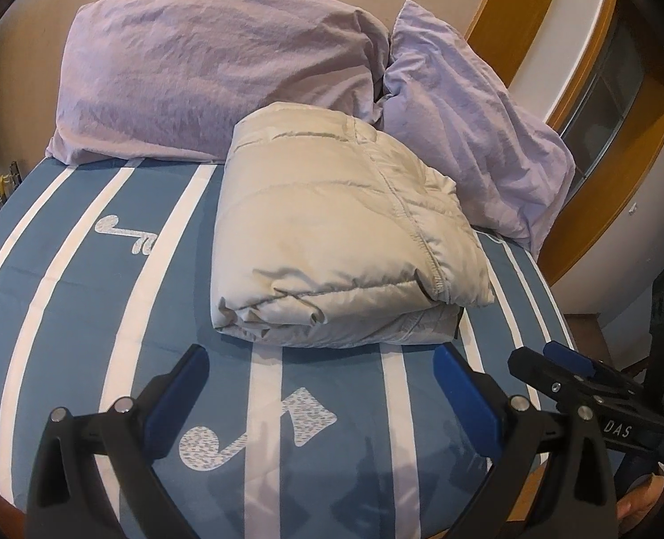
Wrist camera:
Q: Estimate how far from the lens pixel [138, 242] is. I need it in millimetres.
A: Close to 257 millimetres.
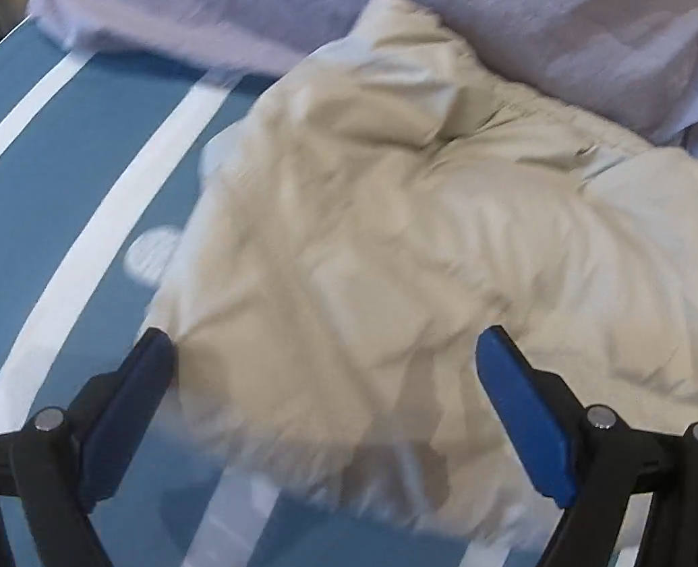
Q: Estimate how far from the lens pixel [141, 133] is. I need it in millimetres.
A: Close to 184 millimetres.
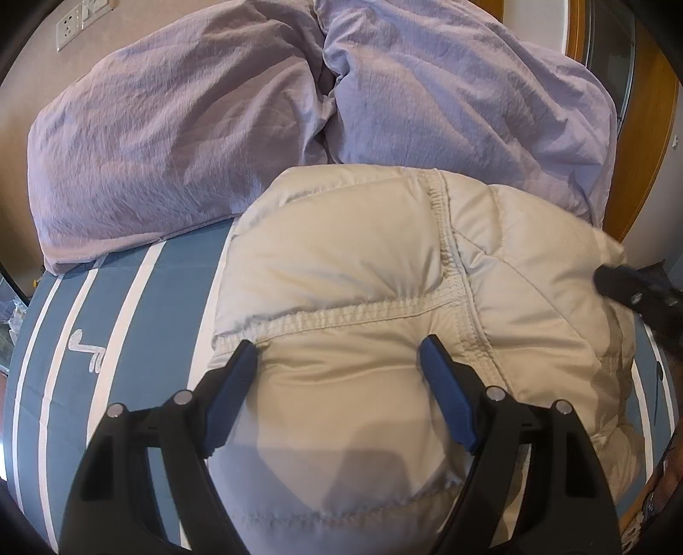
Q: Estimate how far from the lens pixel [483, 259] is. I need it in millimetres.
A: Close to 118 millimetres.
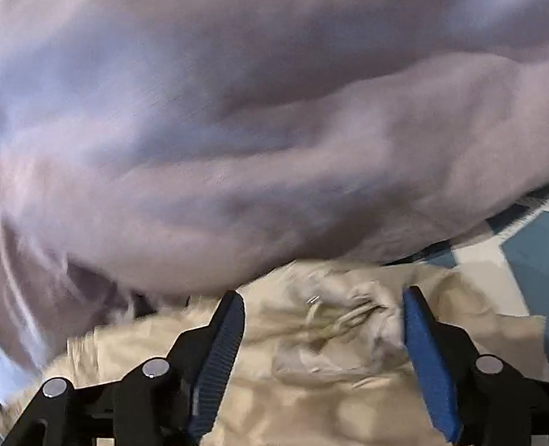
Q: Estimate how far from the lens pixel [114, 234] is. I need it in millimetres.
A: Close to 191 millimetres.
